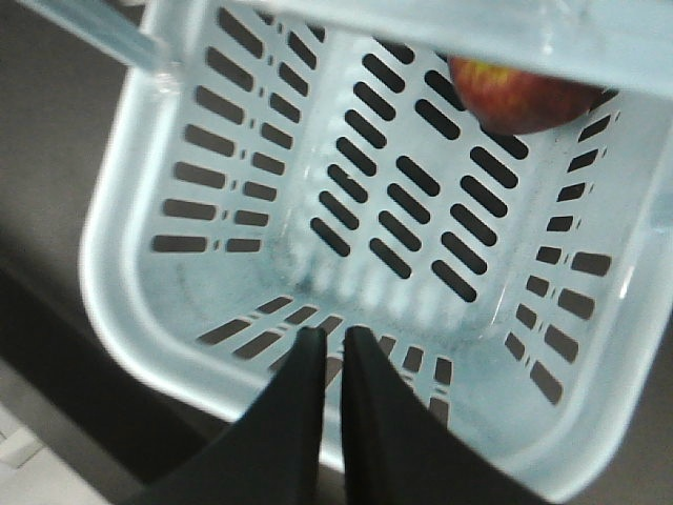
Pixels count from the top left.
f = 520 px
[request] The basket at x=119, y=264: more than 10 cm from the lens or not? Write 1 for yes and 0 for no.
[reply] 1
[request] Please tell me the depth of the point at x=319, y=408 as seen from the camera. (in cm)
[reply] The point at x=319, y=408 sits about 8.5 cm away.
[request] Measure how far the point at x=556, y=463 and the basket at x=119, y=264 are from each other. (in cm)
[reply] That's roughly 18.0 cm.
